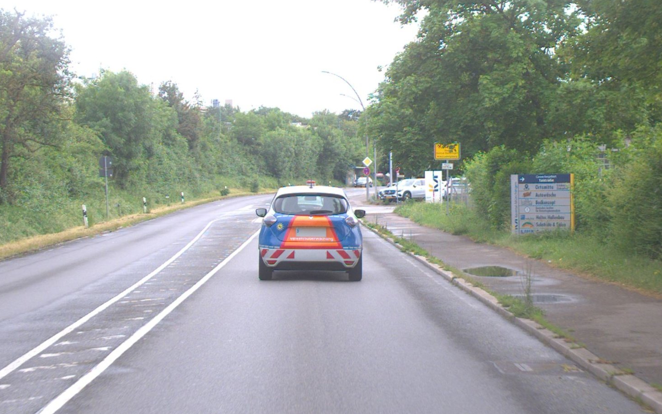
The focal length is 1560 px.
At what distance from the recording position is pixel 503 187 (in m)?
49.4

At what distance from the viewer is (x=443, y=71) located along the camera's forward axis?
1707 inches

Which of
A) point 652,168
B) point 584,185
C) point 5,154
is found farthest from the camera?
point 5,154

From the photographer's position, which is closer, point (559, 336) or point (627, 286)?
point (559, 336)

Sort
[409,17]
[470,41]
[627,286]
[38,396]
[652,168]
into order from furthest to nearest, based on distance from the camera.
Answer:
[409,17], [470,41], [652,168], [627,286], [38,396]

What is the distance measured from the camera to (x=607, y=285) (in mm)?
22243

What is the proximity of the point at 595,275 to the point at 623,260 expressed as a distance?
53.2 inches

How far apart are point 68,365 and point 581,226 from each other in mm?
23483

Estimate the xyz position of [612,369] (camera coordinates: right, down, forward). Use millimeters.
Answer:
(2292, 1312, 12675)

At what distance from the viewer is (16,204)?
53.8m

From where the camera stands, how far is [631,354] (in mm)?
13639

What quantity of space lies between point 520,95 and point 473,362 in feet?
91.1

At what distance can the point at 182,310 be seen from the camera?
18.7 meters

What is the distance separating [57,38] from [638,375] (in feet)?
152

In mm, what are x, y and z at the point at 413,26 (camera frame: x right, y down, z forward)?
(2359, -5146, 44742)

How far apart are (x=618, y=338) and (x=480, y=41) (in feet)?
91.8

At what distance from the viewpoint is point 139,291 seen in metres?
22.3

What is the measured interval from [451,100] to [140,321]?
2675 cm

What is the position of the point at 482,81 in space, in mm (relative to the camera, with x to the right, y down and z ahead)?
(4362, -3584, 44838)

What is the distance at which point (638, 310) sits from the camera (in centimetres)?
1778

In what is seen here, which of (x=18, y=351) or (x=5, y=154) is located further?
(x=5, y=154)

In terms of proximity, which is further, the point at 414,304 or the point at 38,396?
the point at 414,304

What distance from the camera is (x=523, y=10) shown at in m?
41.5
